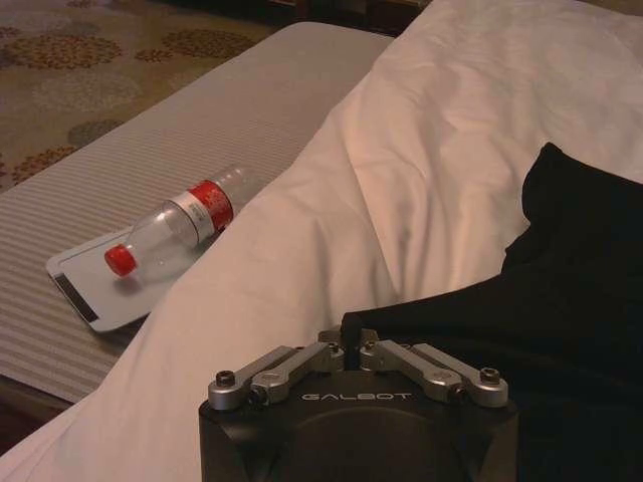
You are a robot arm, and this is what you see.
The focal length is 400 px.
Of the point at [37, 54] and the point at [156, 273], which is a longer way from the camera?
point at [37, 54]
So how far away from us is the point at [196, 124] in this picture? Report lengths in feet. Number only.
2.5
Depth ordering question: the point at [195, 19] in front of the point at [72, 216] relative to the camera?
No.
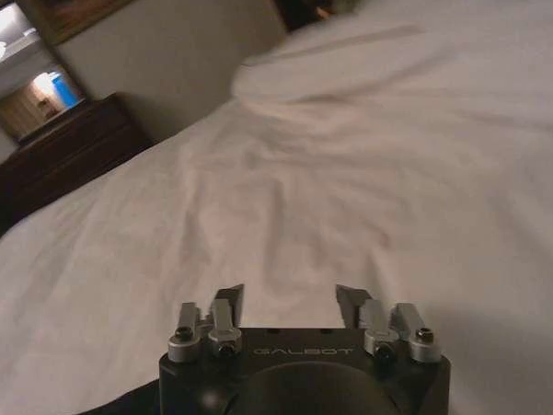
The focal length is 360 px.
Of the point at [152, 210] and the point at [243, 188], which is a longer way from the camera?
point at [152, 210]
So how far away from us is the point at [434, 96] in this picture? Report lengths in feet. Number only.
1.5
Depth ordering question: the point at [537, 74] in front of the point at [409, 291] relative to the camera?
No.
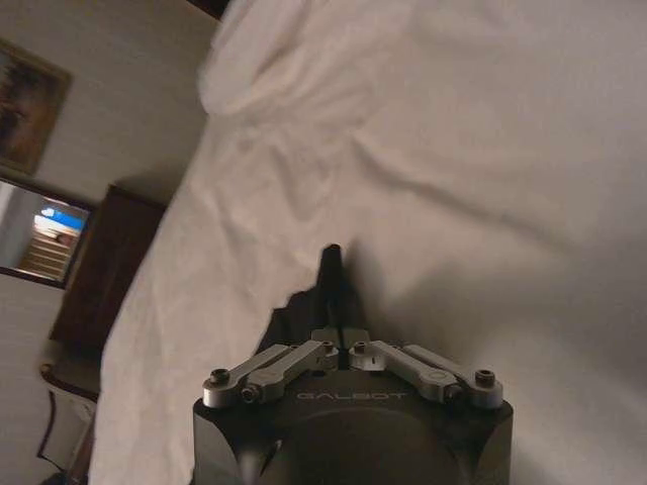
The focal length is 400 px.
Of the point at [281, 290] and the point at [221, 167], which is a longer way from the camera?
point at [221, 167]
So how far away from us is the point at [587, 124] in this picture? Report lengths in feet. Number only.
0.6
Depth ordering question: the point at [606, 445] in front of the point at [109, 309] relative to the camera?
Yes.
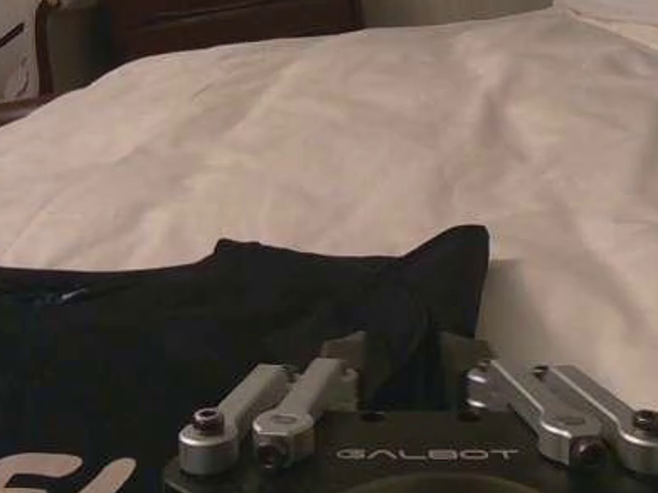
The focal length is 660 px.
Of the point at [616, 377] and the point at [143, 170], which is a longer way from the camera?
point at [143, 170]
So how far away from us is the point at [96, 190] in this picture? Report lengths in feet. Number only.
1.8
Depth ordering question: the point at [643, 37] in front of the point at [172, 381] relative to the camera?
No.
